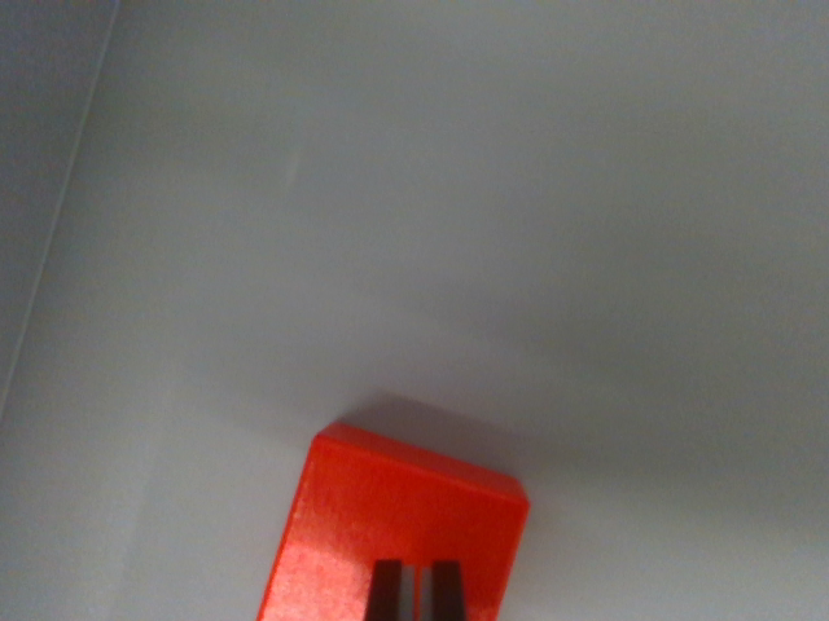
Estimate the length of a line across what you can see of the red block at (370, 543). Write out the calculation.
Physical span ≈ 4.4 cm
Edge pixels: (289, 518), (506, 585)
Apparent span = √((506 - 289)² + (585 - 518)²) = 227 px
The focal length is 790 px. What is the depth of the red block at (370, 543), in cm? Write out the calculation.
Depth = focal length × physical span / apparent span = 790 × 4.4 / 227 = 15.3 cm
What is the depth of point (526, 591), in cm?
17.2
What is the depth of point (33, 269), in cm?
17.4
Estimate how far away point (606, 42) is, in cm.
16.9
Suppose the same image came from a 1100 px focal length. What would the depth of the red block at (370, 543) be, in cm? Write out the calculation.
Depth = focal length × physical span / apparent span = 1100 × 4.4 / 227 = 21.3 cm
